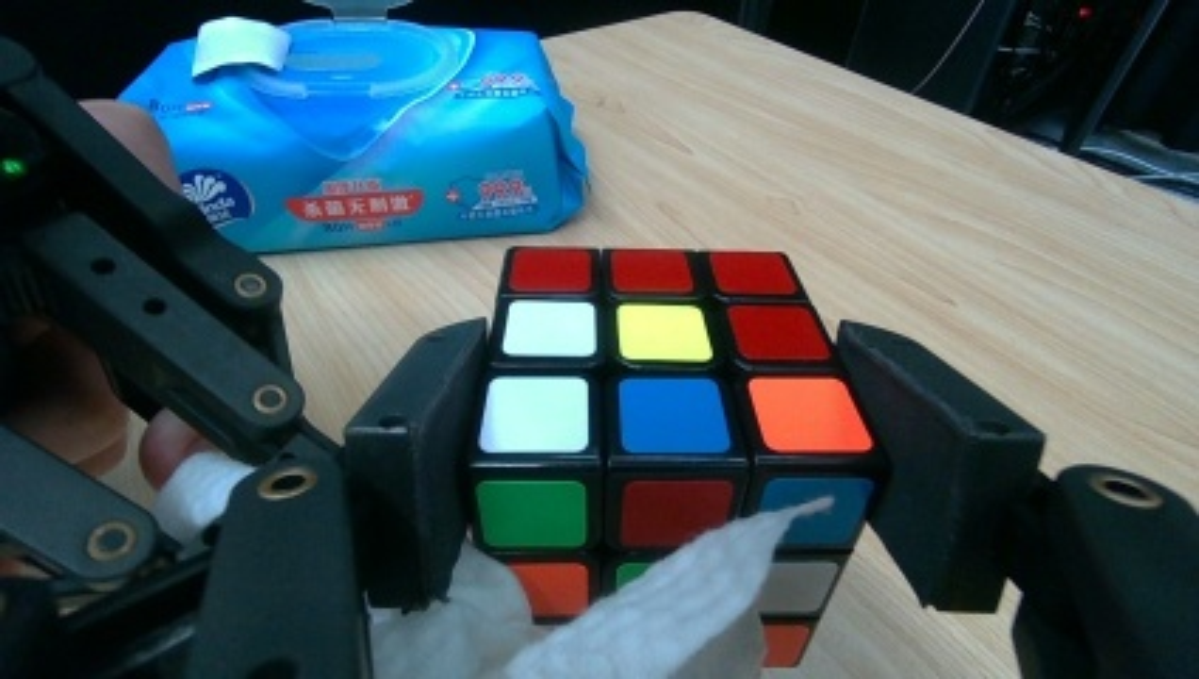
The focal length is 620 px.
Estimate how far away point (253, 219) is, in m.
0.279
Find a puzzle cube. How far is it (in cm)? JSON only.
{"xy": [657, 411], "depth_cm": 8.4}
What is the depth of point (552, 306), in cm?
10.0
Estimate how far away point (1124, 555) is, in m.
0.055
